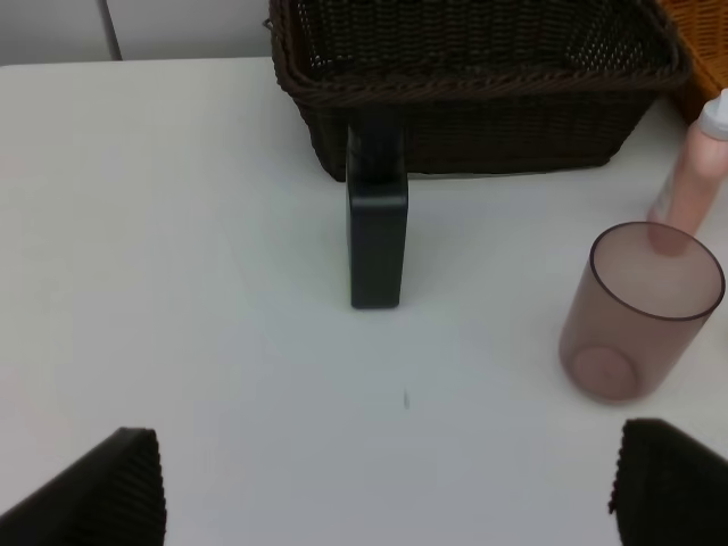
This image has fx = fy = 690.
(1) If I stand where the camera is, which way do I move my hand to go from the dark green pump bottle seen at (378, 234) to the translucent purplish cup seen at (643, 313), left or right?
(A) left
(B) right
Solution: (B) right
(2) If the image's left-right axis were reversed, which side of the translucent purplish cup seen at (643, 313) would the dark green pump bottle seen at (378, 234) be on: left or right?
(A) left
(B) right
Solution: (B) right
